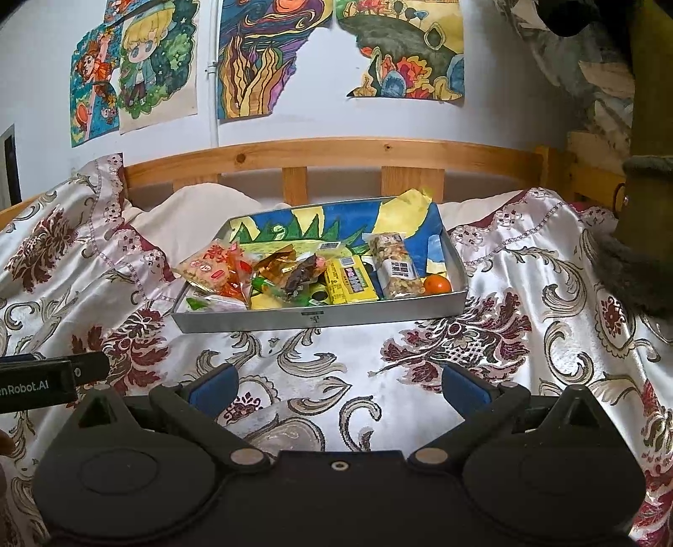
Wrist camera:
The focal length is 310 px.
[request] What's the camera's distance to the spot at pixel (x=571, y=322)?
[reply] 25.2 cm
[request] In terms of distance to the camera, which is greater: the spot at pixel (x=179, y=328) or the spot at pixel (x=217, y=163)?
[reply] the spot at pixel (x=217, y=163)
[request] Estimate the camera's range to the spot at pixel (x=93, y=304).
[reply] 32.9 cm
[request] distance camera the spot at pixel (x=453, y=150)
[reply] 50.6 cm
[request] Which is closest to the camera between the spot at pixel (x=558, y=351) and the spot at pixel (x=445, y=247)?
[reply] the spot at pixel (x=558, y=351)
